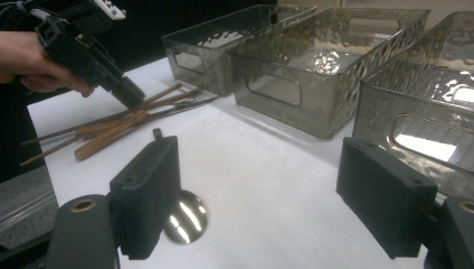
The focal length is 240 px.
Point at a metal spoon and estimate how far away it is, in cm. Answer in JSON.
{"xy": [187, 224], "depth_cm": 20.3}
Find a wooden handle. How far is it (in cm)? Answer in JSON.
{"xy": [108, 137], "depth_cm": 30.4}
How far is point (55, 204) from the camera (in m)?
1.100
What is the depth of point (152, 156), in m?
0.078
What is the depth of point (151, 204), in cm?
6.8
